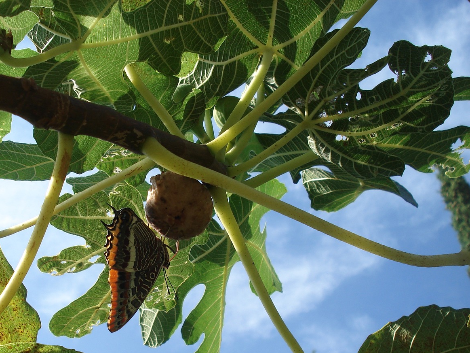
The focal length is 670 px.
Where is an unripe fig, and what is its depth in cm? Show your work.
Location: (178, 205)
Edge pixels: (150, 182), (205, 228)
Span in pixels = √((205 - 150)² + (228 - 182)²) = 72 px
Actual span ≈ 3.4 cm
Distance = focal length · actual span / span in pixels = 670 · 3.4 / 72 = 31.6 cm
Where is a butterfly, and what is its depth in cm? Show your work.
Location: (131, 264)
Edge pixels: (124, 325), (135, 214)
Span in pixels = √((135 - 124)² + (325 - 214)²) = 112 px
Actual span ≈ 5.1 cm
Distance = focal length · actual span / span in pixels = 670 · 5.1 / 112 = 30.5 cm
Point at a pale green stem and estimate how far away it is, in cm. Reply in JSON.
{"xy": [34, 238], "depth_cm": 28.3}
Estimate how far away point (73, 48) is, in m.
0.32
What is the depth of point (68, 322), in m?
0.41
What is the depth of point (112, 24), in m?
0.32
